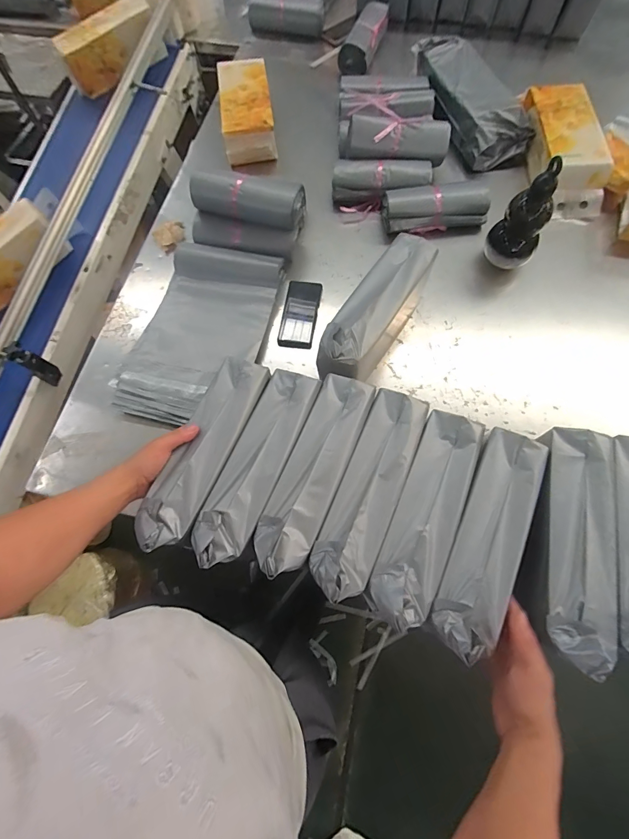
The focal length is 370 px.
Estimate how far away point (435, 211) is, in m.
0.84
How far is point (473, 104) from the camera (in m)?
0.93
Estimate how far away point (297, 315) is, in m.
0.81
